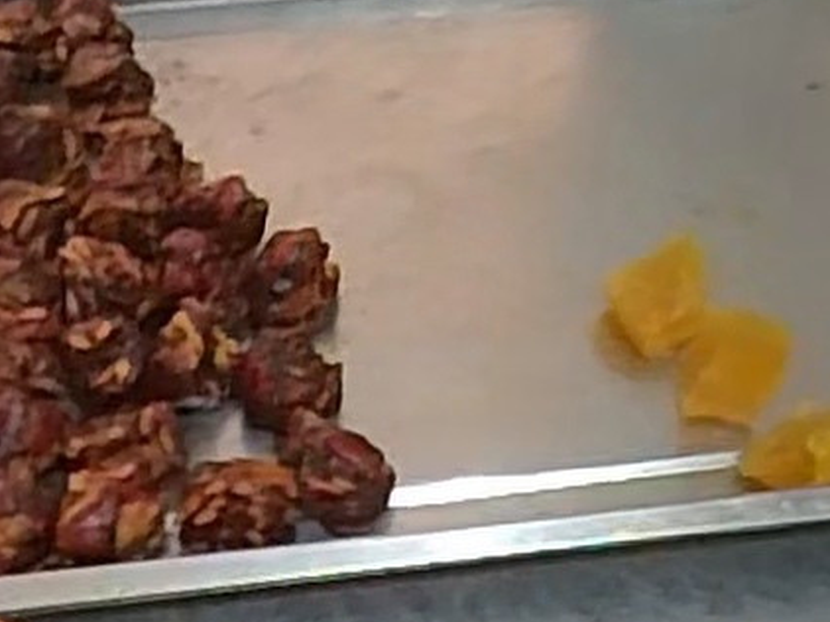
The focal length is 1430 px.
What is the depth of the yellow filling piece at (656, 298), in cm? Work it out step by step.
Opposite edges: (666, 239), (666, 360)
Real size ≈ 5.5 cm
Apparent size = 360 - 239 = 121 px
Distance from the camera = focal length * real size / apparent size = 1430 * 5.5 / 121 = 65.0 cm
